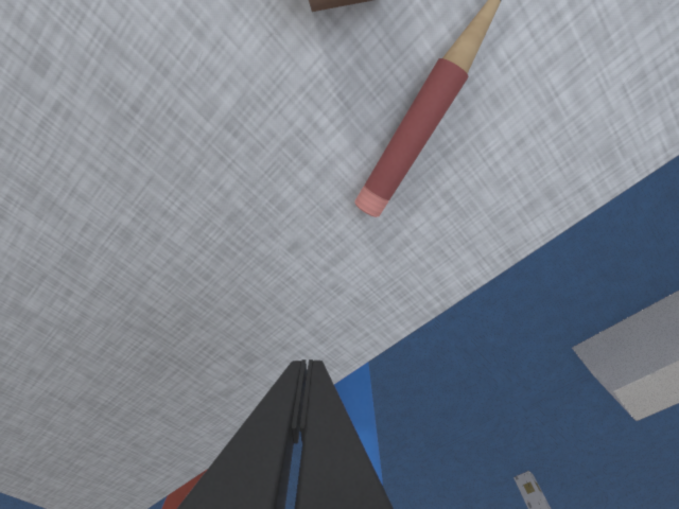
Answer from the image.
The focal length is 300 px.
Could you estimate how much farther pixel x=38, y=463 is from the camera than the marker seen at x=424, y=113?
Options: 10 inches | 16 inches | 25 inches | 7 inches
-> 7 inches
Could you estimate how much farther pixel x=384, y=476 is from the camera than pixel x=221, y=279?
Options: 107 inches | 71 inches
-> 71 inches
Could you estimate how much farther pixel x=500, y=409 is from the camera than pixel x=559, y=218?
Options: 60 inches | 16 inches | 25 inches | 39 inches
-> 60 inches
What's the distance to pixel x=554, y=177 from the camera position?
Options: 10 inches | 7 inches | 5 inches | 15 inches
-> 7 inches
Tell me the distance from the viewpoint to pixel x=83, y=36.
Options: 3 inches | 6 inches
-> 6 inches
